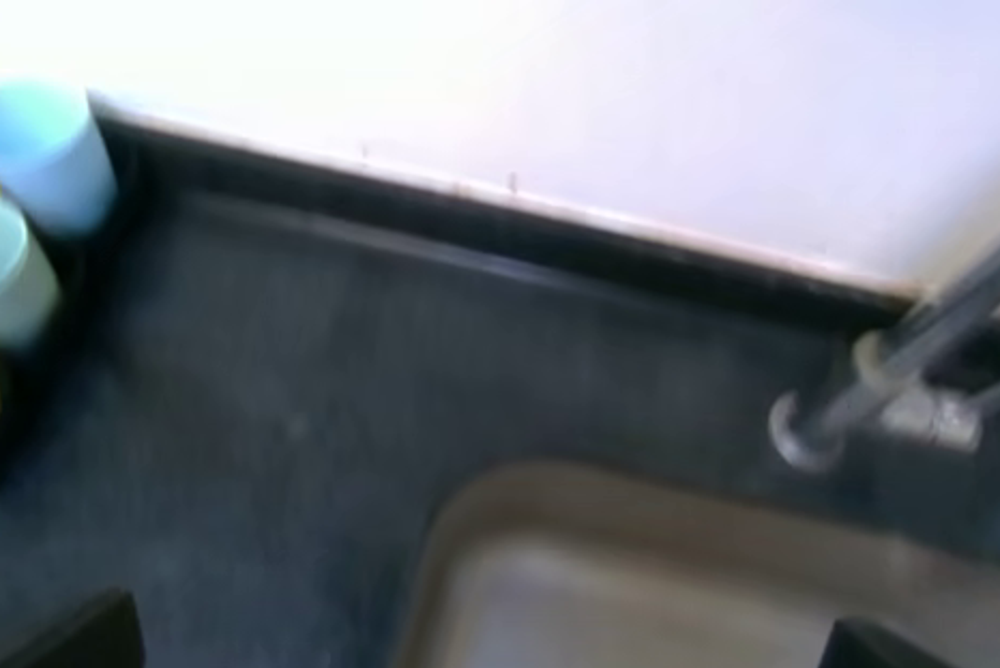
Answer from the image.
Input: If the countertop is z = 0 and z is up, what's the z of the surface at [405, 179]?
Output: It's 1.8 in up.
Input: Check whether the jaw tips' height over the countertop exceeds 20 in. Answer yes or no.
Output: No.
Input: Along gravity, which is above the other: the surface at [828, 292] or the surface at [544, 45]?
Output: The surface at [544, 45] is higher.
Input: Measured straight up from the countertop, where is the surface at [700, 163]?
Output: Its height is 4.2 in.
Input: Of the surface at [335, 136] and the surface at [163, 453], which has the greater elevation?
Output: The surface at [335, 136] is higher.
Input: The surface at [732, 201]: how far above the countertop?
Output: Its height is 3.3 in.
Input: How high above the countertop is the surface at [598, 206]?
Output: It's 2.2 in up.
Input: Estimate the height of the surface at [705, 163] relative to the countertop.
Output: Its height is 4.3 in.
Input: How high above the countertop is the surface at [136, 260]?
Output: It's 0.0 in up.
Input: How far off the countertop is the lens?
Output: The camera is at 16.1 in.
